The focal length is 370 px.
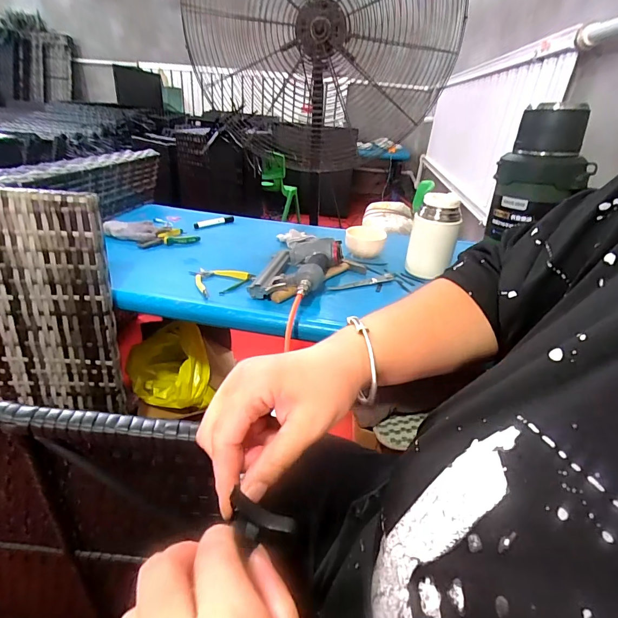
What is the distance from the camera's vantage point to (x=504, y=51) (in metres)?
1.480

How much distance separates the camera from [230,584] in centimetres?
14.8

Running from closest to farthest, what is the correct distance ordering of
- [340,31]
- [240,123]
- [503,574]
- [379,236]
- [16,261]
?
[503,574] < [16,261] < [379,236] < [340,31] < [240,123]

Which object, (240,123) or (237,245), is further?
(240,123)

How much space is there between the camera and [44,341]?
2.271 ft

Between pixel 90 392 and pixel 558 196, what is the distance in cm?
94.4

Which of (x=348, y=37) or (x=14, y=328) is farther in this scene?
(x=348, y=37)

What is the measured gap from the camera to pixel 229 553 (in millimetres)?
166

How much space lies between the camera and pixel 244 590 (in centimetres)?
14.6

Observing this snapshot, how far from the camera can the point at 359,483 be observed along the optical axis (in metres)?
0.375

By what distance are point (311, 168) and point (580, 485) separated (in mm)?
1385

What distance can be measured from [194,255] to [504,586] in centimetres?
89.5

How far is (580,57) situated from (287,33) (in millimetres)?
795

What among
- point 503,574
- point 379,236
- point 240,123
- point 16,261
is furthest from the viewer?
point 240,123

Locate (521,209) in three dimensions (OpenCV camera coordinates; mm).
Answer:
(392, -184, 687)

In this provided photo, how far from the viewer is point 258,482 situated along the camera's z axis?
8.75 inches

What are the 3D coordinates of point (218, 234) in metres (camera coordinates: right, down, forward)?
(-0.258, -0.213, 1.067)

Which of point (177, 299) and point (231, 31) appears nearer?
point (177, 299)

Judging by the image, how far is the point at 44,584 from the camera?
455 millimetres

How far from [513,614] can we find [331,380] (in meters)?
0.144

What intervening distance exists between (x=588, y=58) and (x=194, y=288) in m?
1.102

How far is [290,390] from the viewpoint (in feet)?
0.754

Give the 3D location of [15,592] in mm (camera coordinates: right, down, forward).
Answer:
(-360, 348, 457)
